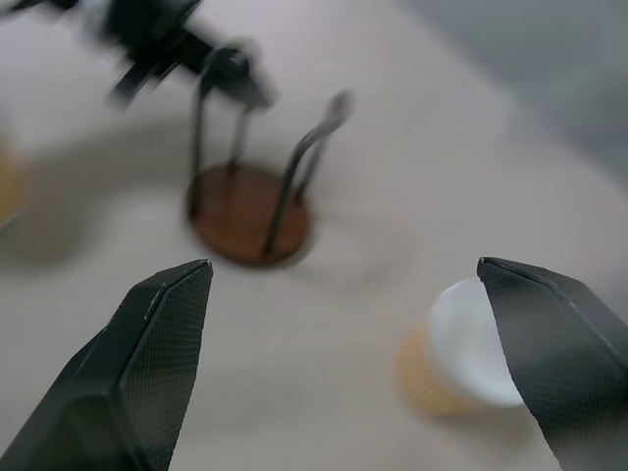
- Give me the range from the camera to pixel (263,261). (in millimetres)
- That's 315 mm.
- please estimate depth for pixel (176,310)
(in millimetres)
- Maybe 76 mm.
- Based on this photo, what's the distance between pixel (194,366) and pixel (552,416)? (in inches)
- 2.9 in
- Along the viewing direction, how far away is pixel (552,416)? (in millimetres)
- That's 73 mm.
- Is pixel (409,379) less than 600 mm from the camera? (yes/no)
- yes
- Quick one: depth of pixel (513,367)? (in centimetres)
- I'd say 8.6 cm.
